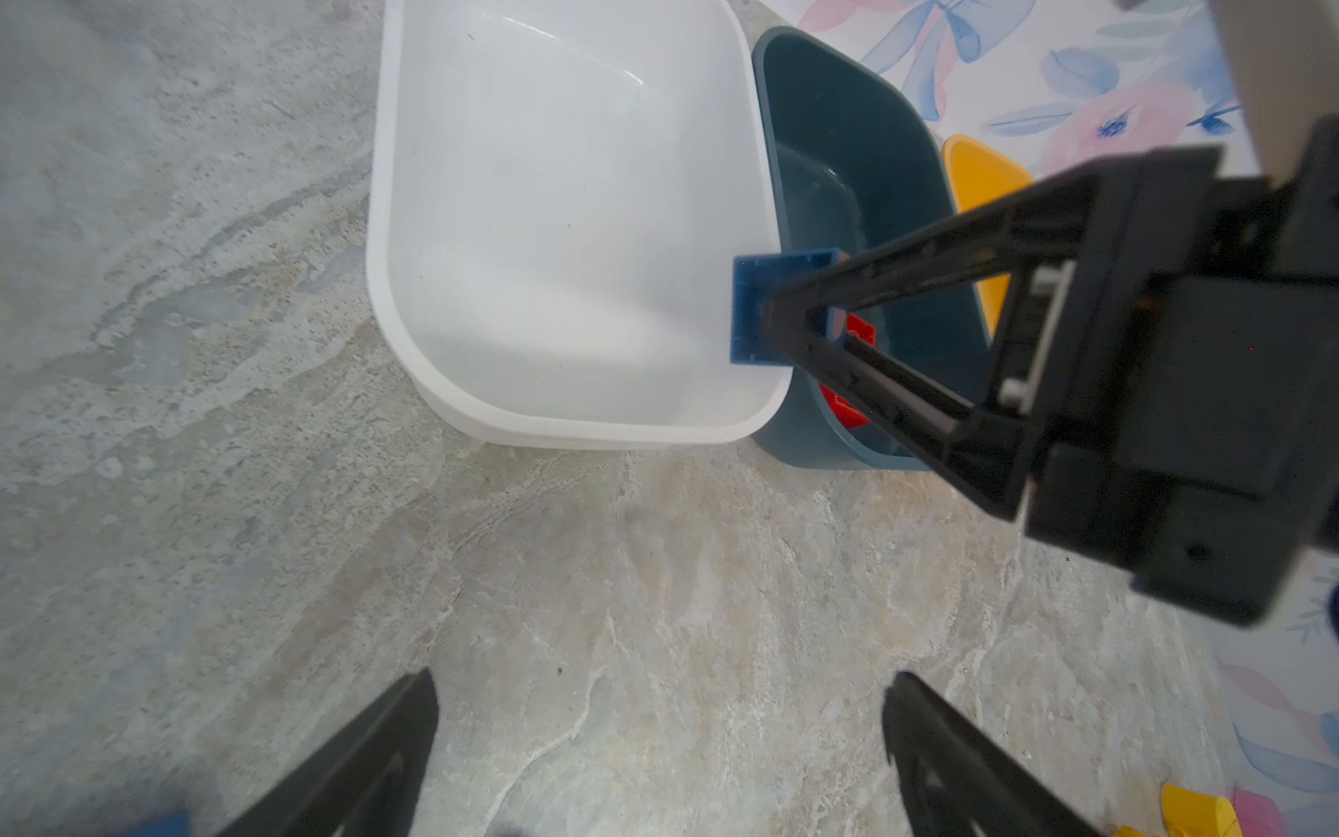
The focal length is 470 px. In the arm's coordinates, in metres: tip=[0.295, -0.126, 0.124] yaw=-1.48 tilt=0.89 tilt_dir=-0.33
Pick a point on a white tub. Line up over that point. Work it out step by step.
White tub: pixel (574, 184)
Going straight down, the gripper lands at: (527, 649)
Offset right in the image ≈ 0.005 m
Offset up in the image ≈ 0.214 m
Image right, in the arm's axes = (cos(yaw), sin(yaw)) = (cos(-1.48), sin(-1.48)) = (0.091, -0.996)
Image up, in the arm's axes = (-sin(yaw), cos(yaw)) = (0.996, 0.091)
Move = offset right × image right + offset up × image up = 0.005 × (0.091, -0.996) + 0.214 × (0.996, 0.091) = (0.214, 0.014) m
New position = tip + move = (0.295, -0.126) + (0.214, 0.014) = (0.509, -0.112) m
Length of the move = √(0.214² + 0.014²) = 0.214 m
Already lined up (within 0.02 m)? 0.214 ≥ 0.02, so no
